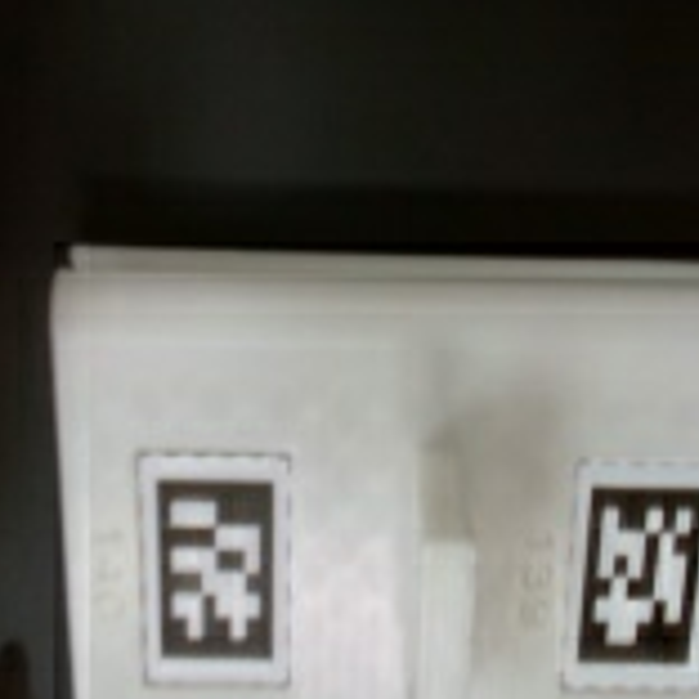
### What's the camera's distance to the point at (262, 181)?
The depth is 0.124 metres.

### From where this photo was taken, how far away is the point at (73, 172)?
I'd estimate 0.124 metres.

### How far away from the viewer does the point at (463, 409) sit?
I'd say 0.118 metres.

